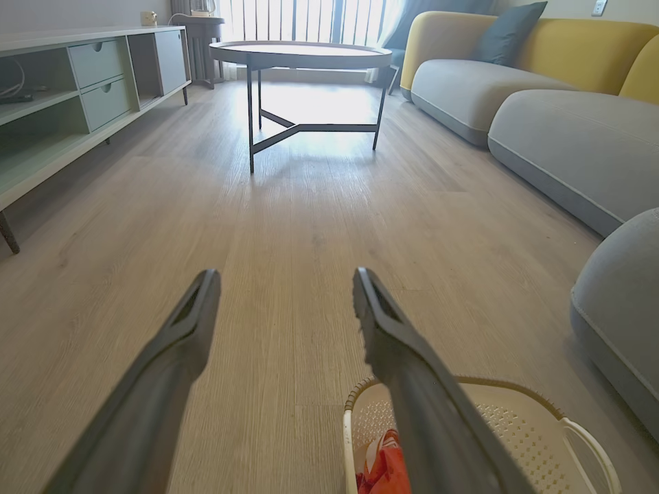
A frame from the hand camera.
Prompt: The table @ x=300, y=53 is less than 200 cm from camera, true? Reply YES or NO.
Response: YES

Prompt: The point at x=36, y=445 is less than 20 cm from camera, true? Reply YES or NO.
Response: NO

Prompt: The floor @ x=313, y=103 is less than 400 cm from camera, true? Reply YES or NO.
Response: YES

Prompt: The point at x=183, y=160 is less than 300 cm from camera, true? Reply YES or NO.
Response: YES

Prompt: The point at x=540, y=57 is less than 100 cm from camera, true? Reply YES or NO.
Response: NO

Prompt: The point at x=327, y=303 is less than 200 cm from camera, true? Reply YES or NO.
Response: YES

